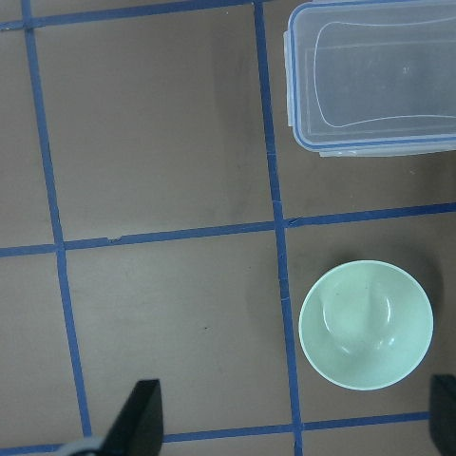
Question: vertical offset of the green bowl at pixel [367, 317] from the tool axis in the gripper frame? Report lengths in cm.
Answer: Move 8.0 centimeters down.

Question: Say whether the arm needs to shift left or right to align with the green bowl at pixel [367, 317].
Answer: Pretty sure it's right.

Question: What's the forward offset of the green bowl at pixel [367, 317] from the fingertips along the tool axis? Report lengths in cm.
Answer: It's 33.0 centimeters.

